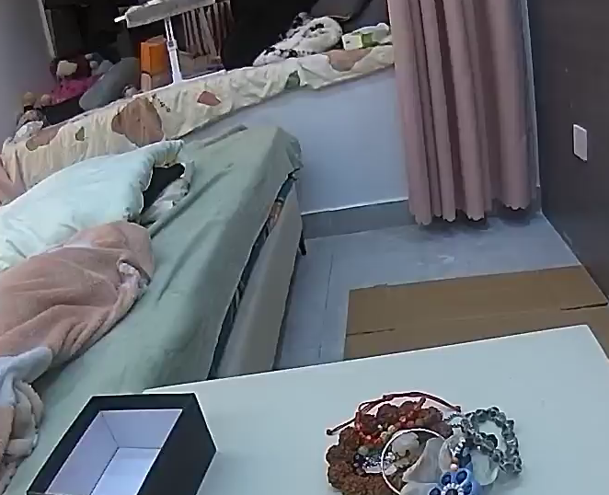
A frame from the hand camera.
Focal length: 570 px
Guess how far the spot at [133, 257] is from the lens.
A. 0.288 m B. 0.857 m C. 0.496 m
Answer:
B
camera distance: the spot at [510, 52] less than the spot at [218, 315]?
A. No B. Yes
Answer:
A
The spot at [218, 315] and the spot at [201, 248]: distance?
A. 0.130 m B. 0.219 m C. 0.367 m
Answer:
A
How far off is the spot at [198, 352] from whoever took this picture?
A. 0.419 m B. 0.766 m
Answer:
B
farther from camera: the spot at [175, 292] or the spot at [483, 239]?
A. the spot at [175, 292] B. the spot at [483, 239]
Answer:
B
